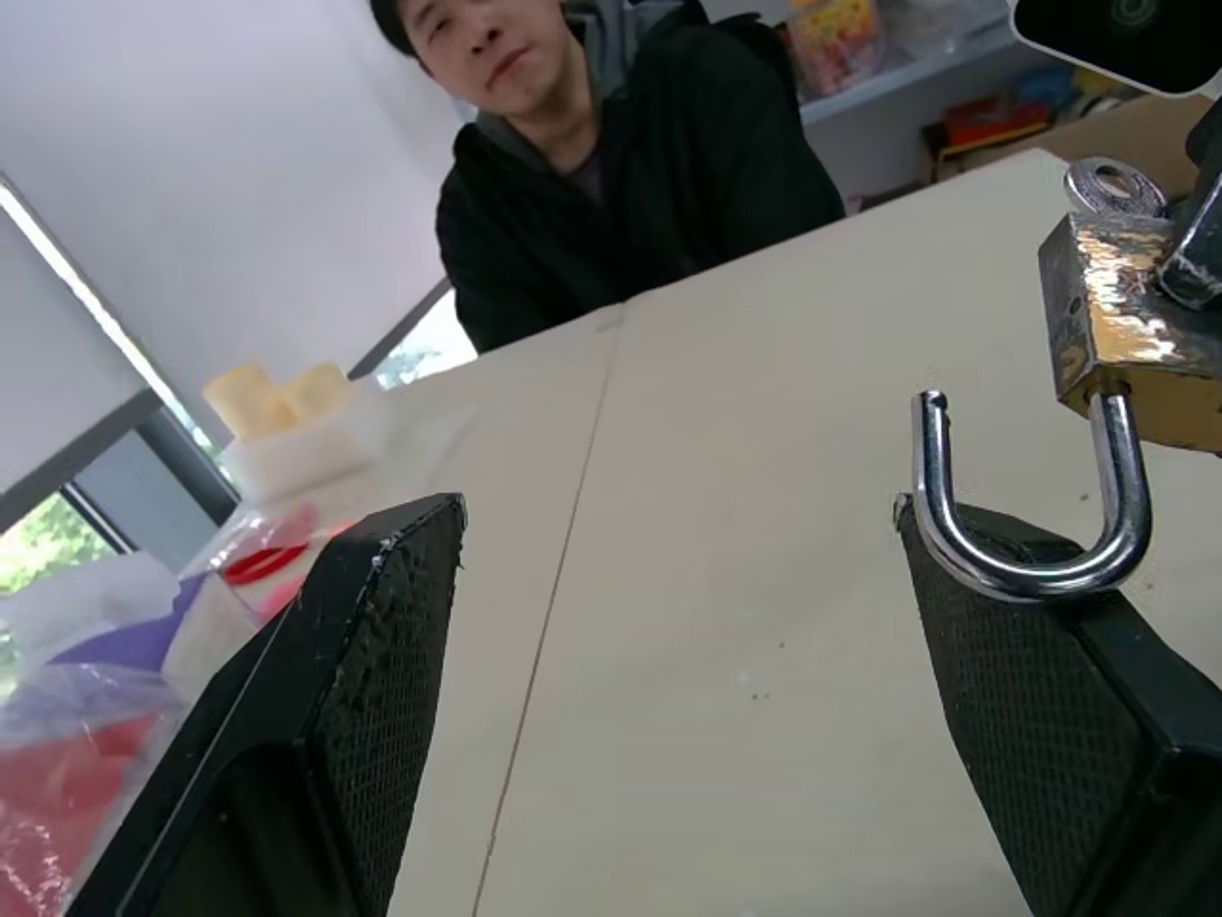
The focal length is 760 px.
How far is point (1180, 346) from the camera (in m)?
0.07
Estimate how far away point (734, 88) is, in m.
0.82
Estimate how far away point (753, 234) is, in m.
0.82
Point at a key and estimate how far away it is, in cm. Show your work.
Position in the image: (1117, 186)
Endpoints: (1067, 181), (1163, 192)
Apparent size = sqrt((1163 - 1067)**2 + (192 - 181)**2) = 97 px
True size ~ 1.2 cm
Depth = focal length * true size / apparent size = 760 * 1.2 / 97 = 9.4 cm
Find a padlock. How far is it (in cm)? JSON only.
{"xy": [1129, 358], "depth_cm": 7.2}
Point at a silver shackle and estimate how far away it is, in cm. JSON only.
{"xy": [1033, 579], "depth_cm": 6.8}
